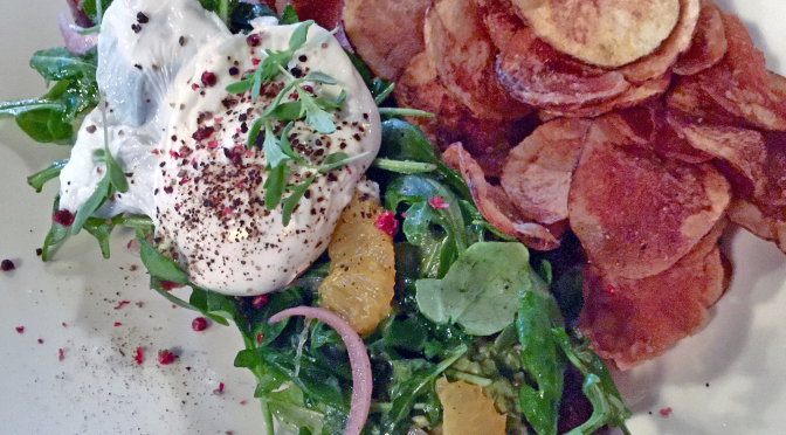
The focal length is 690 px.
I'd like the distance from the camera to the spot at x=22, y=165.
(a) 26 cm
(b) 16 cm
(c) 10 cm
(a) 26 cm
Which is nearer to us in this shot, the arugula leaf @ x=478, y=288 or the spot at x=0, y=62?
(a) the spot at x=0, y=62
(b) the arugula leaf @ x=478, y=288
(b) the arugula leaf @ x=478, y=288
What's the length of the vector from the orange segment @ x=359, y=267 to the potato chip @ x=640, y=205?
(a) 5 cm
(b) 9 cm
(b) 9 cm
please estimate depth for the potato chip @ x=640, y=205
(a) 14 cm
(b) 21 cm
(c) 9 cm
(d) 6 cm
(b) 21 cm
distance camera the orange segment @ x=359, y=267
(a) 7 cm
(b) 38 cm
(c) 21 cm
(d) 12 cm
(c) 21 cm
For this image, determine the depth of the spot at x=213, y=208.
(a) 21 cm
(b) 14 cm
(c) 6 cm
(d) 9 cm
(a) 21 cm
